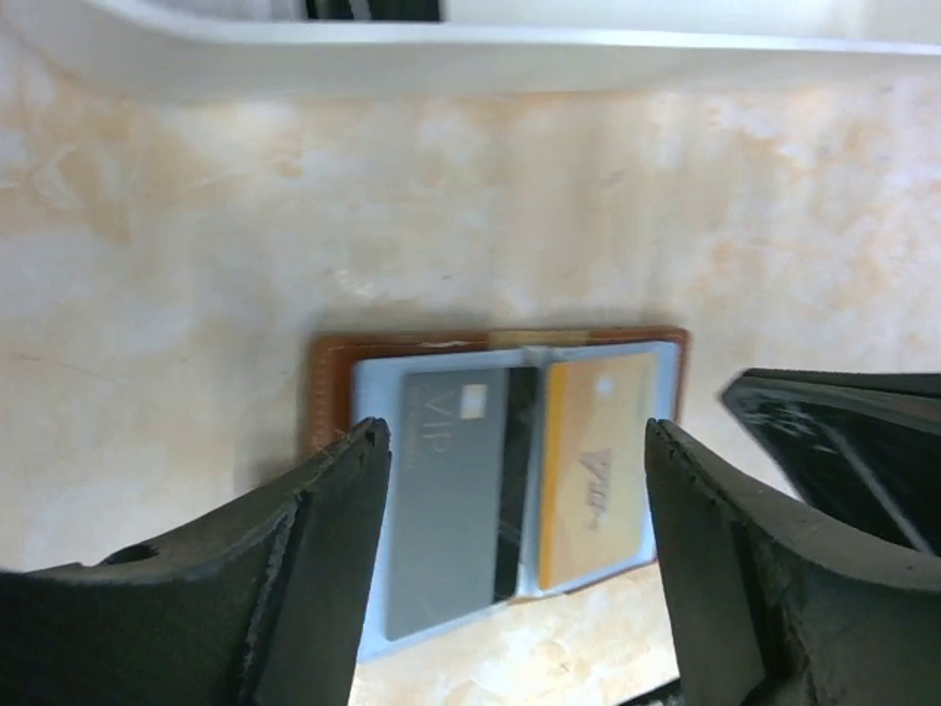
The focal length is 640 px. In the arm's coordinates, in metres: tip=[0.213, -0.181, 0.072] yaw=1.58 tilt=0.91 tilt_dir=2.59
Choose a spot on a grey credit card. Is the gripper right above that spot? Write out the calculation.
Grey credit card: pixel (455, 403)
Spot straight below the gripper: (422, 398)
Gap right in the image ≈ 0.011 m
Gap up in the image ≈ -0.002 m
Image right, in the arm's axes = (cos(yaw), sin(yaw)) = (cos(1.58), sin(1.58)) = (-0.009, 1.000)
Image up, in the arm's axes = (-sin(yaw), cos(yaw)) = (-1.000, -0.009)
Move = gap right × image right + gap up × image up = 0.011 × (-0.009, 1.000) + (-0.002) × (-1.000, -0.009) = (0.002, 0.011) m
Goal = tip + move = (0.213, -0.181) + (0.002, 0.011) = (0.215, -0.170) m
Length of the move = √(0.002² + 0.011²) = 0.011 m
Lined up (within 0.02 m)? 0.011 < 0.02, so yes
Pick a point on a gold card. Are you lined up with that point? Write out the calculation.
Gold card: pixel (602, 390)
Spot straight below the gripper: (422, 398)
Gap right in the image ≈ 0.075 m
Gap up in the image ≈ -0.006 m
Image right, in the arm's axes = (cos(yaw), sin(yaw)) = (cos(1.58), sin(1.58)) = (-0.009, 1.000)
Image up, in the arm's axes = (-sin(yaw), cos(yaw)) = (-1.000, -0.009)
Move = gap right × image right + gap up × image up = 0.075 × (-0.009, 1.000) + (-0.006) × (-1.000, -0.009) = (0.005, 0.075) m
Goal = tip + move = (0.213, -0.181) + (0.005, 0.075) = (0.218, -0.106) m
Length of the move = √(0.005² + 0.075²) = 0.075 m
Lined up (within 0.02 m)? 0.075 ≥ 0.02, so no
